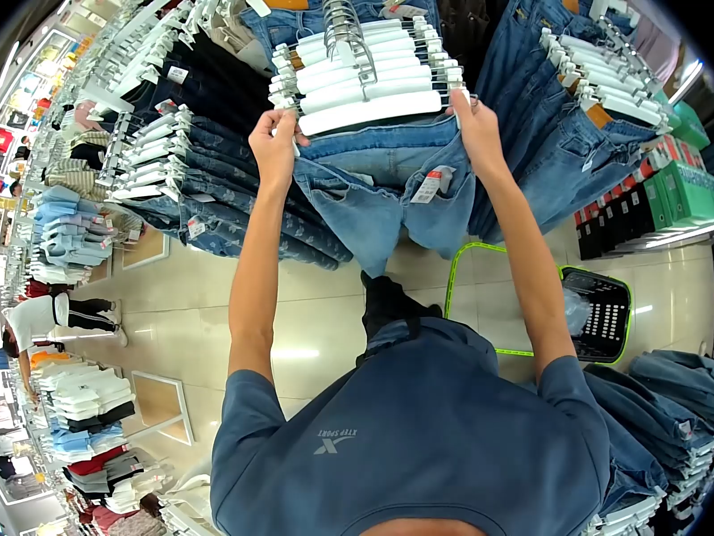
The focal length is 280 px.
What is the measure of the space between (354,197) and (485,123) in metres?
0.301

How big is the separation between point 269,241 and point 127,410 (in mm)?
1851

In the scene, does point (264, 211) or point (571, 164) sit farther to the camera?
point (571, 164)

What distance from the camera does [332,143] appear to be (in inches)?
15.39

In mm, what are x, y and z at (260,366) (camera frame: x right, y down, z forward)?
(-123, 126, 321)

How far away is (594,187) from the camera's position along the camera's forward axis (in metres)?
0.590

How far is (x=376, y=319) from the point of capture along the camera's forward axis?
2.511ft

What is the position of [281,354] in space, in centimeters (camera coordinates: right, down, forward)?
(-48.3, 55.0, 164.4)

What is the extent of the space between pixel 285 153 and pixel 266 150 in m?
0.029

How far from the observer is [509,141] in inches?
24.64

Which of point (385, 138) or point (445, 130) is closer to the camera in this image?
point (445, 130)

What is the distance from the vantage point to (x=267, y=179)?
1.190ft

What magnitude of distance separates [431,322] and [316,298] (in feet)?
3.592

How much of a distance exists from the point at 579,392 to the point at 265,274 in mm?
441

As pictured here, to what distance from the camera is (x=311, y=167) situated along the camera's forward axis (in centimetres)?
41.5

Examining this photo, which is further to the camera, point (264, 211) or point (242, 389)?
point (264, 211)

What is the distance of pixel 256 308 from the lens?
0.371 metres

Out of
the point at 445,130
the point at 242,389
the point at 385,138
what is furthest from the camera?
the point at 385,138

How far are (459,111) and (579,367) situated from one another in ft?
1.162

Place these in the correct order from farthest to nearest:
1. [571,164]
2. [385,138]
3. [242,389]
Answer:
1. [571,164]
2. [385,138]
3. [242,389]

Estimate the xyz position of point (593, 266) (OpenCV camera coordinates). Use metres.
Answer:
(1.493, -0.045, 1.240)

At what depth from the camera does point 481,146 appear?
0.309 m

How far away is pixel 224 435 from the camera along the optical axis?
0.731ft
